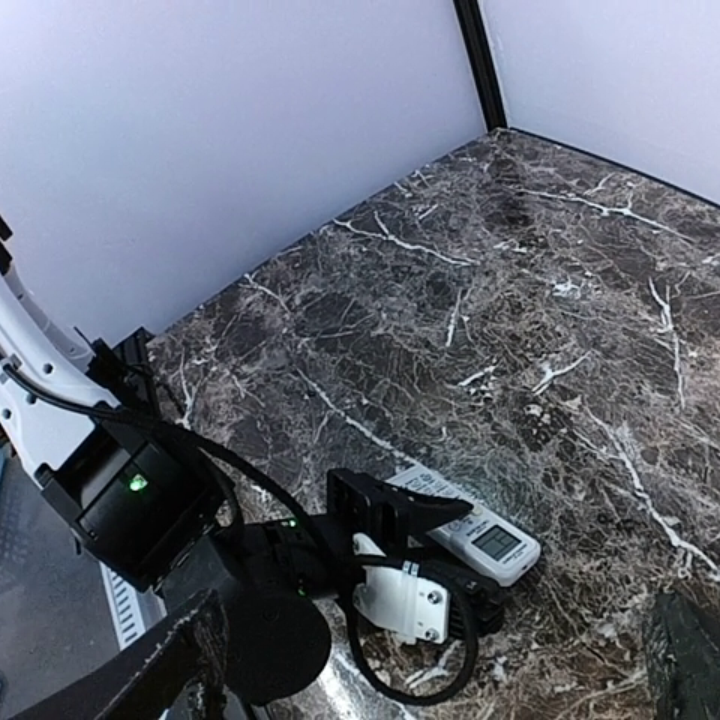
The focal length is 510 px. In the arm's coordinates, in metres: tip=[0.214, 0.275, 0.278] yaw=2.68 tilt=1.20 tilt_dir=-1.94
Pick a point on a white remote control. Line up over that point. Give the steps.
White remote control: at (482, 539)
Going straight down, the gripper lands at: (529, 705)
Error right in the picture ≈ -0.023 m
Error up in the picture ≈ 0.121 m
Picture right, in the arm's axes = (cos(yaw), sin(yaw)) = (cos(2.68), sin(2.68)) = (-0.895, 0.445)
Picture up, in the arm's axes = (-sin(yaw), cos(yaw)) = (-0.445, -0.895)
Move = error right × picture right + error up × picture up = -0.023 × (-0.895, 0.445) + 0.121 × (-0.445, -0.895) = (-0.033, -0.119) m
New position = tip + move = (0.214, 0.275) + (-0.033, -0.119) = (0.181, 0.156) m
Length of the move = √((-0.033)² + (-0.119)²) = 0.123 m
Lined up before moving (within 0.02 m)? 0.123 ≥ 0.02, so no
